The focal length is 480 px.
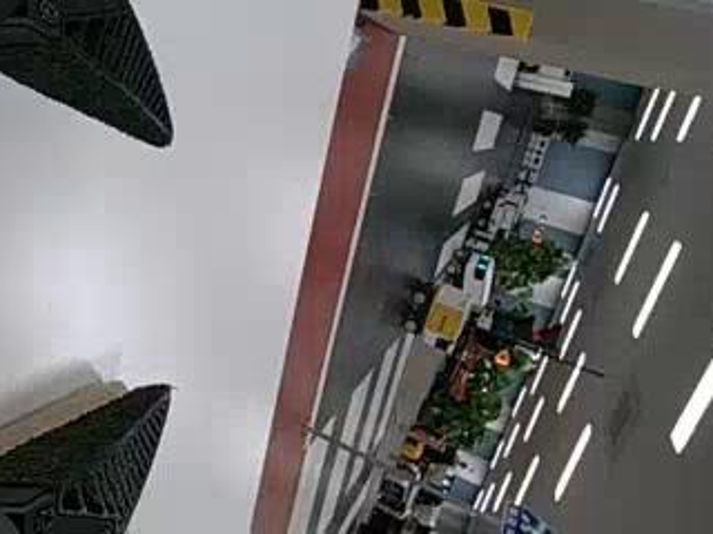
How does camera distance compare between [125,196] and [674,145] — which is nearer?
[125,196]

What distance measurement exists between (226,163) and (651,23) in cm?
182.8

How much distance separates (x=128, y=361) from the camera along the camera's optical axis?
38.5 cm

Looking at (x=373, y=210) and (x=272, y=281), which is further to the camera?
(x=373, y=210)

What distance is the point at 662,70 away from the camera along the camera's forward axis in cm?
183.6

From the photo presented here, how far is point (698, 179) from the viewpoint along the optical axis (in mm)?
5770

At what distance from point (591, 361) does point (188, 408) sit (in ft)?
28.165

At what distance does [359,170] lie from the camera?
3087 millimetres

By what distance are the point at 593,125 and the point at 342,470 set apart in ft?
38.452

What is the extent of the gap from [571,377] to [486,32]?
27.127 feet

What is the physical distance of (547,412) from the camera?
32.096 ft

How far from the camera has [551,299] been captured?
13805 mm

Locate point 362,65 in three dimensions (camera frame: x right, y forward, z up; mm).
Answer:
(30, 2615, 1098)

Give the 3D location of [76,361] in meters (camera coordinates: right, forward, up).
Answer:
(-0.196, 0.339, -0.066)

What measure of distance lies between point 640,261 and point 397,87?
18.371 ft

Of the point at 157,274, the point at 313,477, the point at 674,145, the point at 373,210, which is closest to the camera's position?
the point at 157,274

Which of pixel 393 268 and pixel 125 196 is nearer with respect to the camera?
pixel 125 196

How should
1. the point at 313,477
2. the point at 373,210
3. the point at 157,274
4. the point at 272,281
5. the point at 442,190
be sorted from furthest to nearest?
the point at 442,190 → the point at 313,477 → the point at 373,210 → the point at 272,281 → the point at 157,274

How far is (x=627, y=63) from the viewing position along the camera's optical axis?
1870mm

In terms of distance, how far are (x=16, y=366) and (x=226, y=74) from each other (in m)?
0.249

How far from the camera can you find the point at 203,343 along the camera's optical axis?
0.474m

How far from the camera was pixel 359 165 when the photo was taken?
3059 mm

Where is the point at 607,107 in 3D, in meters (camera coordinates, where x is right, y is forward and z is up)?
(6.848, 12.994, 4.361)
